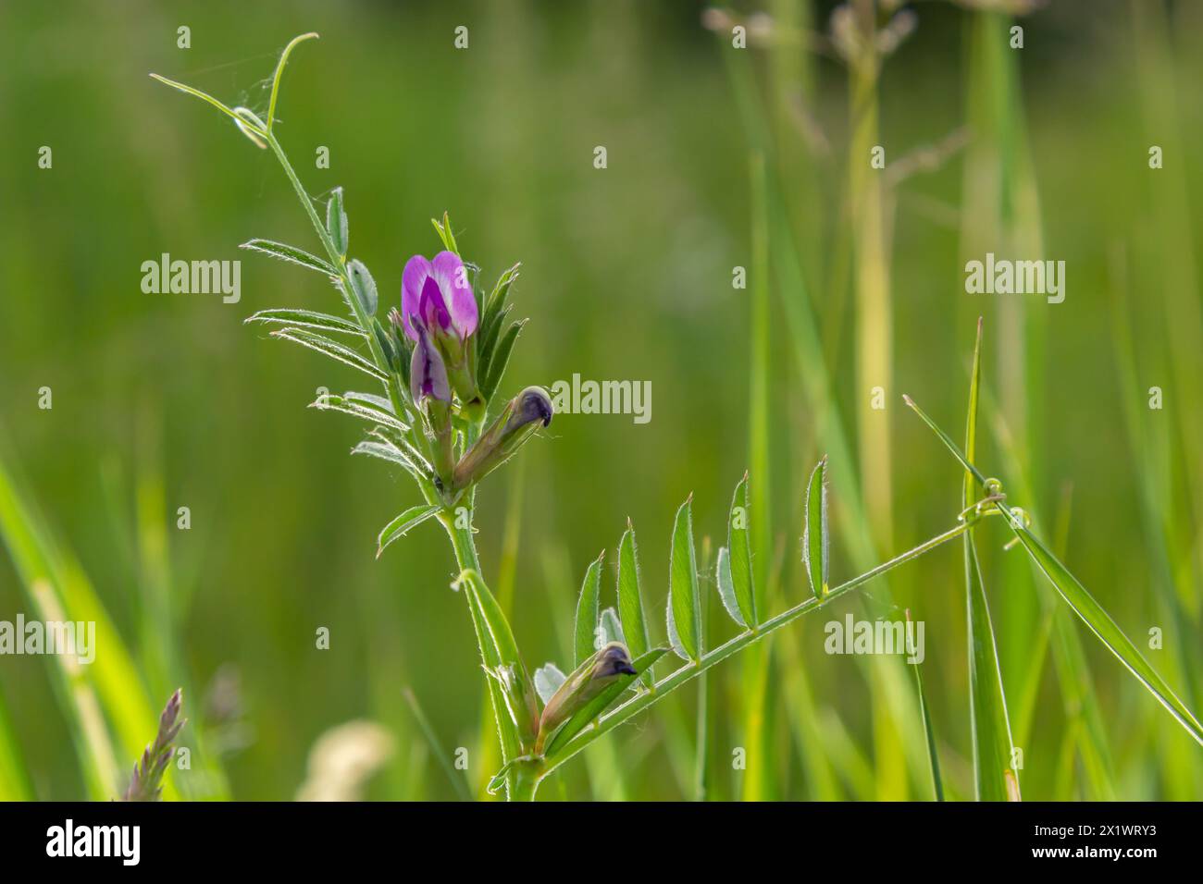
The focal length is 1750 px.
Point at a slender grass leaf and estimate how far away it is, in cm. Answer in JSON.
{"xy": [982, 644], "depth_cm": 21.6}
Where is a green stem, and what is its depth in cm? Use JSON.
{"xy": [738, 644], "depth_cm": 21.2}
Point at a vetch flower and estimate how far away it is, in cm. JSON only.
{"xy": [433, 402], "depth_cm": 20.6}
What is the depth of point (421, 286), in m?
0.211
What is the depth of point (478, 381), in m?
0.213
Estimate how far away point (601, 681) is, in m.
0.203
